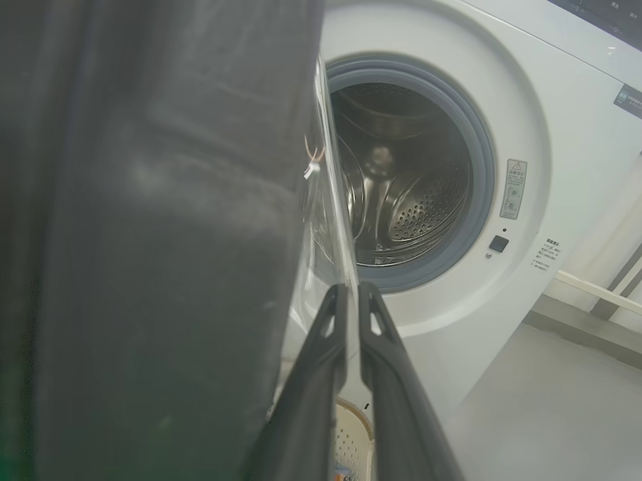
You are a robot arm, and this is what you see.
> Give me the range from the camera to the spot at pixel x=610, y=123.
approx. 35.9 cm
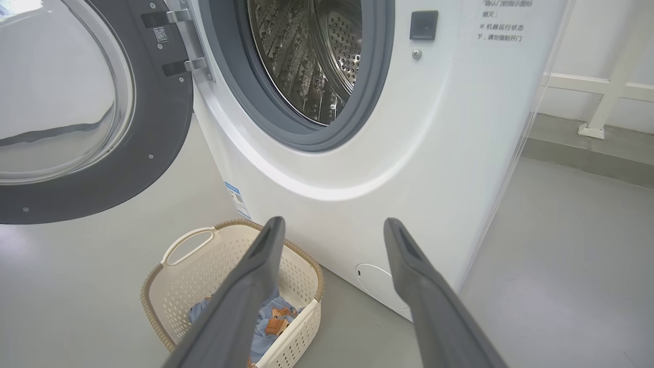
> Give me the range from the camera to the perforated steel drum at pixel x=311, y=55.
approx. 62.5 cm
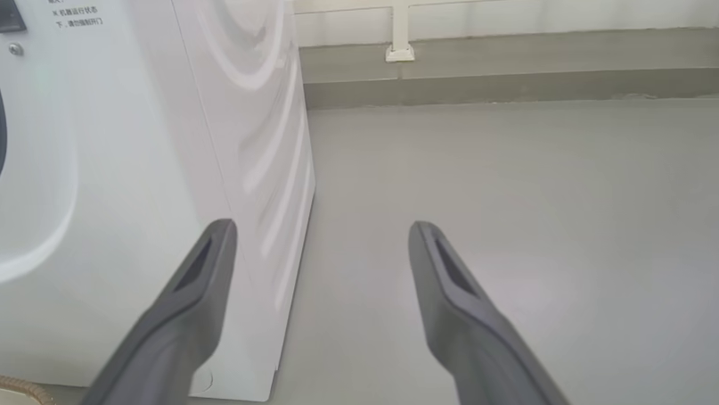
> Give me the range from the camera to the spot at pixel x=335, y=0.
approx. 107.7 cm
